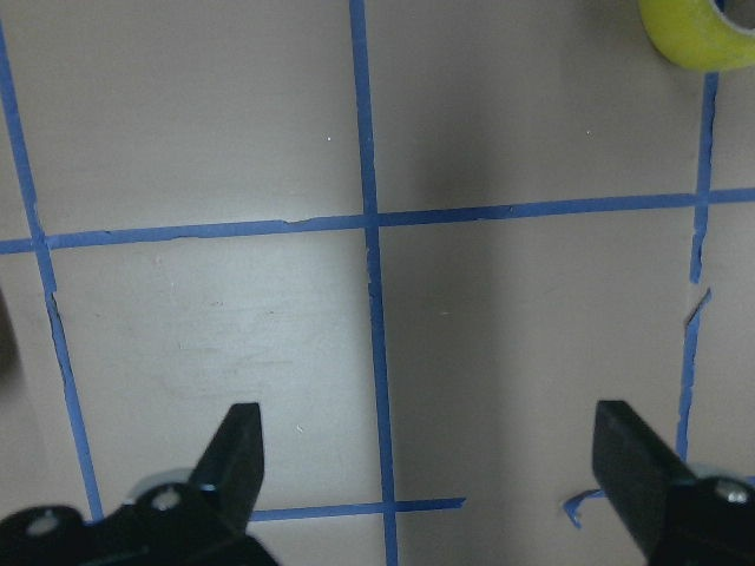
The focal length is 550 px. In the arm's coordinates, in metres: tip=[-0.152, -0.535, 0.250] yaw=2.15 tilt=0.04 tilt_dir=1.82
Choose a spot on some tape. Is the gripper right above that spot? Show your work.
Tape: pixel (688, 30)
Where the gripper would land: (397, 259)
Offset right in the picture ~ 0.177 m
Offset up in the picture ~ 0.146 m
Picture right, in the arm's axes = (cos(yaw), sin(yaw)) = (cos(2.15), sin(2.15)) = (-0.547, 0.837)
Picture up, in the arm's axes = (-sin(yaw), cos(yaw)) = (-0.837, -0.547)
Move = offset right * picture right + offset up * picture up = 0.177 * (-0.547, 0.837) + 0.146 * (-0.837, -0.547) = (-0.219, 0.068) m
Goal = tip + move = (-0.152, -0.535) + (-0.219, 0.068) = (-0.371, -0.467) m
Distance to move = sqrt((-0.219)**2 + 0.068**2) = 0.229 m
Lined up (within 0.02 m)? 0.229 >= 0.02, so no
